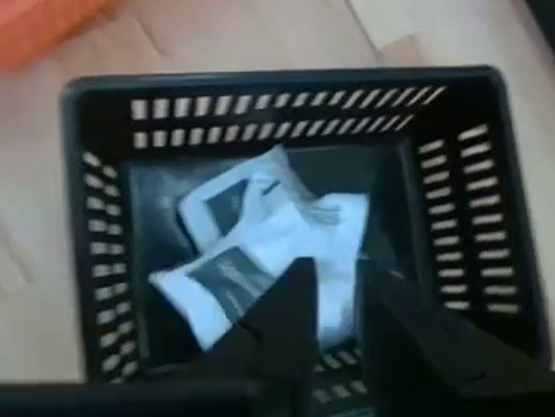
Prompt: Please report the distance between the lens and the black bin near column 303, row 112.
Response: 189 millimeters

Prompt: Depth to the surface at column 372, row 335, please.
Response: 89 millimeters

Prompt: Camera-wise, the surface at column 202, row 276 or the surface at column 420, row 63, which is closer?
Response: the surface at column 202, row 276

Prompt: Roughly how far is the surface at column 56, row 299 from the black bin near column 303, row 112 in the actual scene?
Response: 115 millimeters

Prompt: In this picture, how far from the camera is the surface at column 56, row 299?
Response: 188 millimeters

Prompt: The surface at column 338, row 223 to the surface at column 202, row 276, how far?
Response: 57 millimeters

